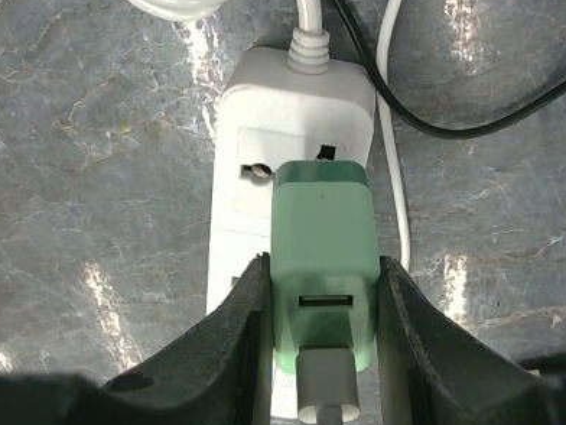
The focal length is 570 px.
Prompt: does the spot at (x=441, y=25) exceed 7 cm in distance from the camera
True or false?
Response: true

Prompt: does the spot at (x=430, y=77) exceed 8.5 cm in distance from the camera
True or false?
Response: true

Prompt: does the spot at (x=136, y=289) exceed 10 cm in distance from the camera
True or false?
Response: true

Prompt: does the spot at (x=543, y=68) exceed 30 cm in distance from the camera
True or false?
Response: false

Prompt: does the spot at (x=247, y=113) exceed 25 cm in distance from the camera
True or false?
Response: false

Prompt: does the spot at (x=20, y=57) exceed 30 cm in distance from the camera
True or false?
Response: false

